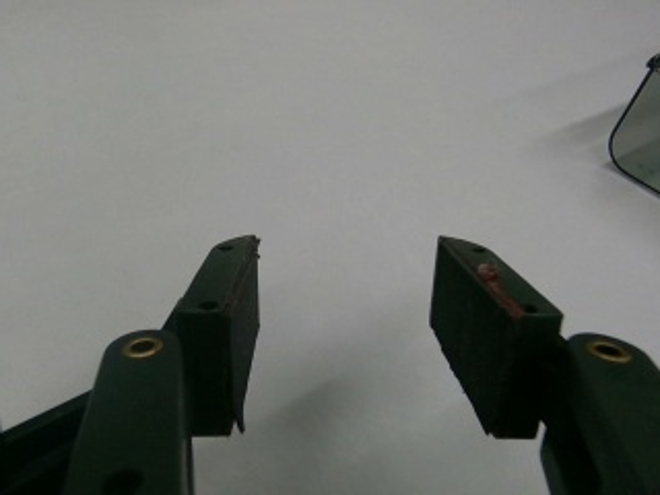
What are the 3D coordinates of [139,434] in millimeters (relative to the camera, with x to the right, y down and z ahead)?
(-23, 22, 52)

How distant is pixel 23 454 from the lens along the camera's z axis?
5.9cm

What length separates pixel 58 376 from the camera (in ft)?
0.469

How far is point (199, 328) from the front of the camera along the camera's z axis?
0.244 ft

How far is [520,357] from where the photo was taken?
7.7cm

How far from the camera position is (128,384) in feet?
0.196

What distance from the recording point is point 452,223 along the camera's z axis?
22.9cm

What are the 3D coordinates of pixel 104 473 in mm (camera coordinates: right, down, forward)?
(-24, 24, 47)

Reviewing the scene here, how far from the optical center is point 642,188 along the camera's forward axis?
0.271 m

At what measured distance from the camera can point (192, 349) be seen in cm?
7.5

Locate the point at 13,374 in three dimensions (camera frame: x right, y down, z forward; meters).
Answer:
(-0.106, 0.042, 0.142)

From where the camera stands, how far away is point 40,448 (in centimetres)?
6.1
